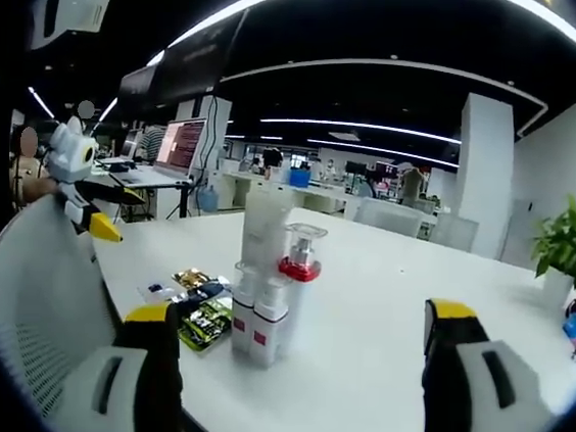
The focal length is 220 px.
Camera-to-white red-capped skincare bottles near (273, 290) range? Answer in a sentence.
That's 0.185 m.

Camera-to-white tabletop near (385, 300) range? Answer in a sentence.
That's 0.381 m.

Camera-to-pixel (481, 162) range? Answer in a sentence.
That's 1.692 m.

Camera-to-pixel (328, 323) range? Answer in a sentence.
That's 0.304 m.

